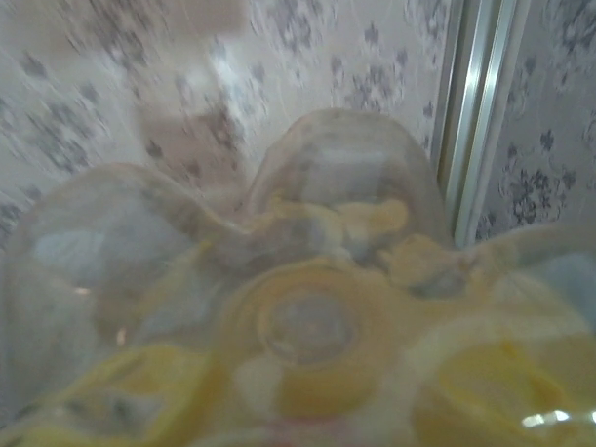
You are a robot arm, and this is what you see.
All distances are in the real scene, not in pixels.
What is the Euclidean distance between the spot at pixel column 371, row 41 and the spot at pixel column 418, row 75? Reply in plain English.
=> The real-world distance between the spot at pixel column 371, row 41 and the spot at pixel column 418, row 75 is approximately 53 mm.
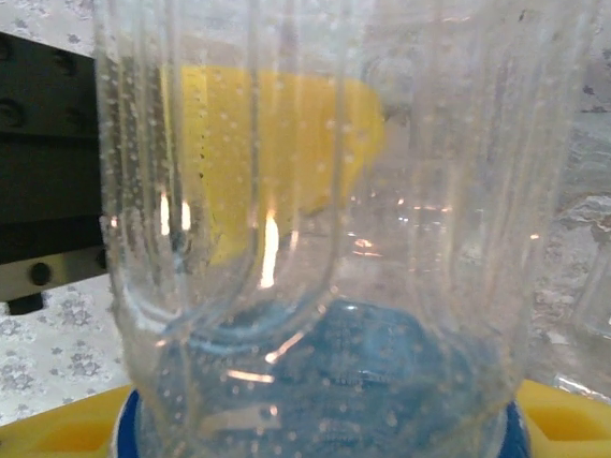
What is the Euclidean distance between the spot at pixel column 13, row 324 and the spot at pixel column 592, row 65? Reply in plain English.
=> The real-world distance between the spot at pixel column 13, row 324 and the spot at pixel column 592, row 65 is approximately 781 mm.
